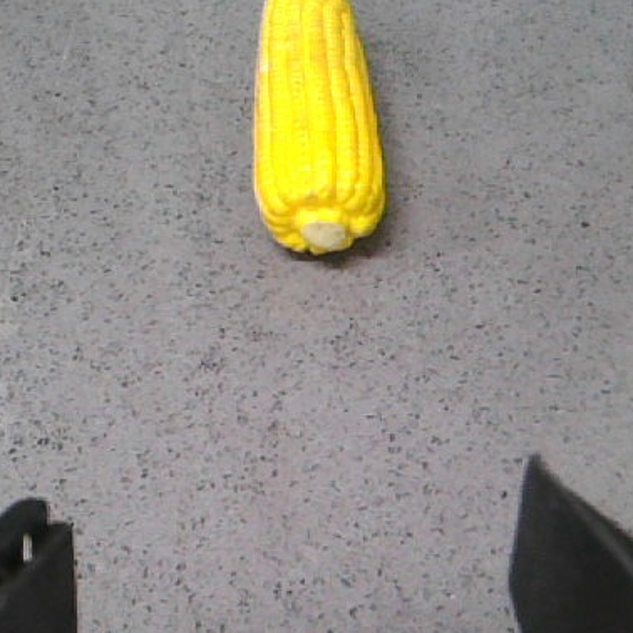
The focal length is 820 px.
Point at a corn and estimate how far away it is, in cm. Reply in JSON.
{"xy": [320, 186], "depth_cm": 30.4}
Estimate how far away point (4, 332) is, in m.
0.317
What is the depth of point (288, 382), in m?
0.304
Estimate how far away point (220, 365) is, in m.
0.308
